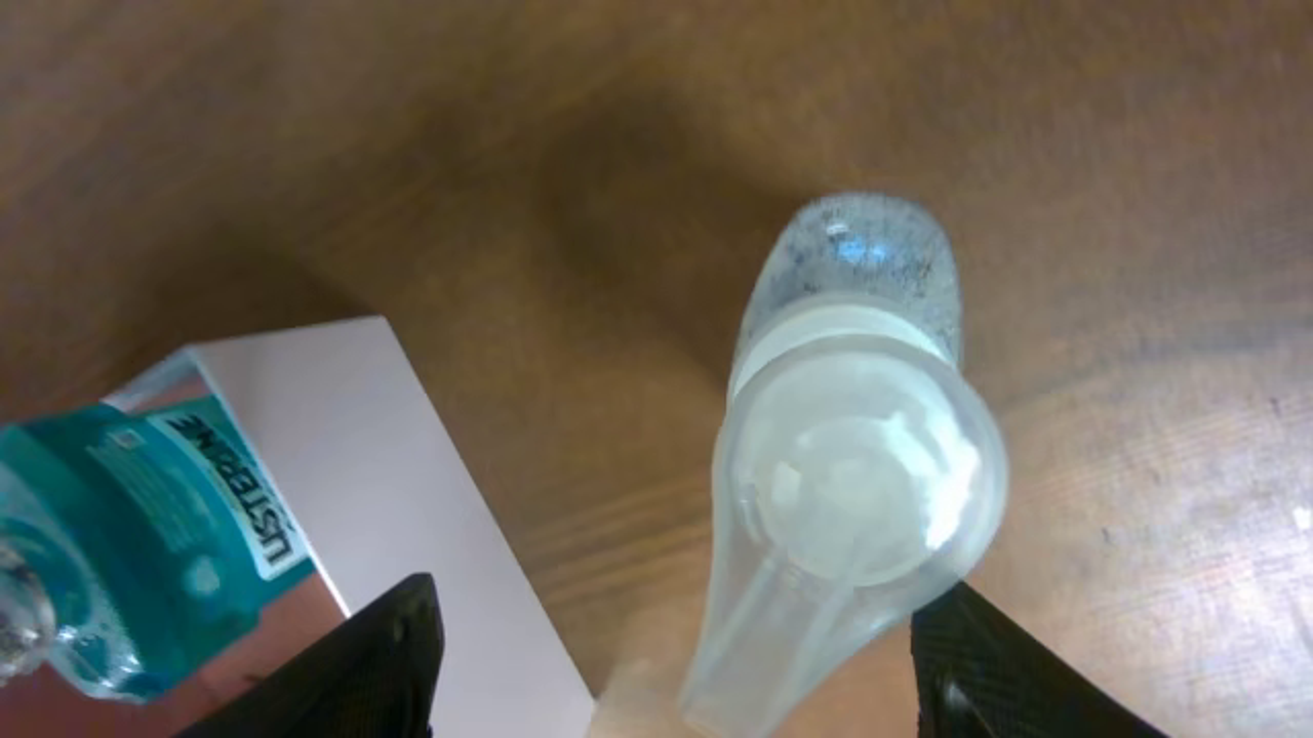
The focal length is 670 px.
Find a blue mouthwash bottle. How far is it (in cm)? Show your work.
Position in the image: (152, 544)
Opposite edges: (155, 411), (155, 693)
Span in pixels = 693 − 411 = 282 px
Real span ≈ 7.4 cm
Depth = focal length × real span ÷ span in pixels = 670 × 7.4 ÷ 282 = 17.6 cm
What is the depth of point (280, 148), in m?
0.27
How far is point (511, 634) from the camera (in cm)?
25.7
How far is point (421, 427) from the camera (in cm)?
26.3
